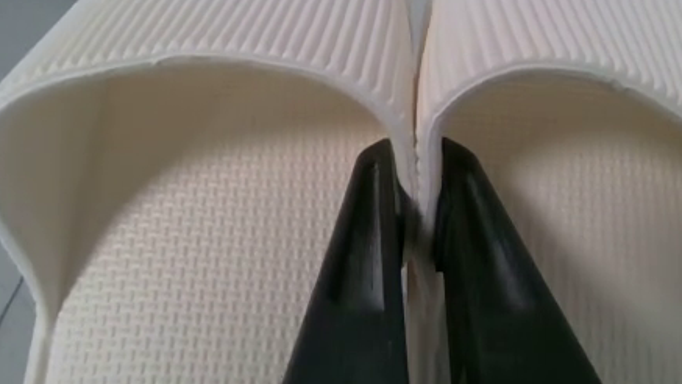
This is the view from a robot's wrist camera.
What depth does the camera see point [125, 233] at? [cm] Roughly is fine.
It's roughly 15 centimeters from the lens.
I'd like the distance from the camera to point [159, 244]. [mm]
Approximately 145 millimeters.
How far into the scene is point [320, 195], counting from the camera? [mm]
The camera is 150 millimeters from point [320, 195].
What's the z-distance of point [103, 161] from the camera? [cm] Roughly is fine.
Depth: 16 centimeters.
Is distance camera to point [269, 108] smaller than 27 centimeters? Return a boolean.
true
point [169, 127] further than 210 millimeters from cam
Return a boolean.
false
